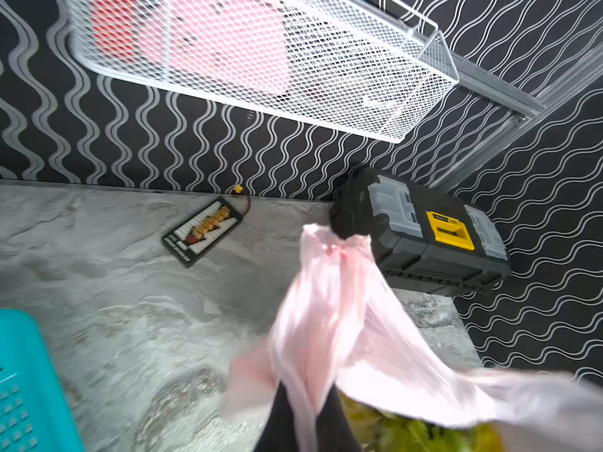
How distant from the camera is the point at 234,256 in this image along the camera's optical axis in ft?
1.665

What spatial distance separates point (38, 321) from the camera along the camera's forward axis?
1.152 feet

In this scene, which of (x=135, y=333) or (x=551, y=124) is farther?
(x=551, y=124)

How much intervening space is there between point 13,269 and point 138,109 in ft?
0.885

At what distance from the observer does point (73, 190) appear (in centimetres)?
44.2

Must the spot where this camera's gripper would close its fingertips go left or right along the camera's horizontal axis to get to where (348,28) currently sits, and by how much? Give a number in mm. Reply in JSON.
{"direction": "right", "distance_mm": 40}

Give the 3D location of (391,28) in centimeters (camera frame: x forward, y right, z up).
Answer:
(31.8, 11.9, 24.3)

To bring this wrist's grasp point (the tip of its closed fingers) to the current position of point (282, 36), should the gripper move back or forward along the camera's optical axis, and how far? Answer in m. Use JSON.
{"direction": "forward", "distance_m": 0.124}

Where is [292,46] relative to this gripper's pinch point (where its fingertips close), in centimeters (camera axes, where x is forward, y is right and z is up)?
(13.1, -1.2, 20.3)

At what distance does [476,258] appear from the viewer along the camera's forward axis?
540 millimetres

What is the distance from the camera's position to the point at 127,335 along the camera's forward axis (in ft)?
1.255

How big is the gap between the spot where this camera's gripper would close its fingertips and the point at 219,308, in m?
0.392

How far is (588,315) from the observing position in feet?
1.672

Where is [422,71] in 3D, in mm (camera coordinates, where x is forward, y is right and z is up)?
(274, 137, 164)

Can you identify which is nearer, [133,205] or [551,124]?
[133,205]

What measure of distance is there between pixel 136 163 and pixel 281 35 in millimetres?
380

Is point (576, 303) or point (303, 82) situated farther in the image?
point (576, 303)

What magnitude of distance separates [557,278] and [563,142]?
28.8 centimetres

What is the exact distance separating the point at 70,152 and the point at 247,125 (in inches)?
11.30

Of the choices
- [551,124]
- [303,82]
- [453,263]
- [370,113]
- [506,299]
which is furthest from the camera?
[506,299]

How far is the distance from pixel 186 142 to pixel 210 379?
37.1cm

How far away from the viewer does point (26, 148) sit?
399 mm

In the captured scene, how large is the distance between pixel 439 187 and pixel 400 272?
16.11 inches

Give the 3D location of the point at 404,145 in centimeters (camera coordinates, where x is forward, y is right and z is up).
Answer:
(60.2, 25.3, 18.5)

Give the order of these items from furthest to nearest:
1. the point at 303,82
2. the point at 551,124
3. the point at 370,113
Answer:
the point at 551,124
the point at 370,113
the point at 303,82

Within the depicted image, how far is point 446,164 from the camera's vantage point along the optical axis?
2.330ft

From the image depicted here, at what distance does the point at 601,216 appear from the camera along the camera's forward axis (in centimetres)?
49.3
